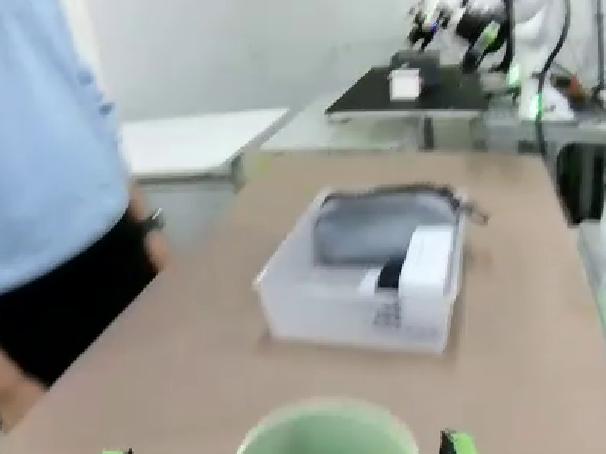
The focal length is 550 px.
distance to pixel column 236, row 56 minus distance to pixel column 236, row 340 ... 256.9 cm
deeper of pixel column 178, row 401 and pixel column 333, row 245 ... pixel column 333, row 245
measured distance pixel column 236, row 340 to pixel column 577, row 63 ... 268.3 cm
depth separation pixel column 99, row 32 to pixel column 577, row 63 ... 56.5 cm
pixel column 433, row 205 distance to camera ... 69.0 cm
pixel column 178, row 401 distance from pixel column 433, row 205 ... 39.2 cm
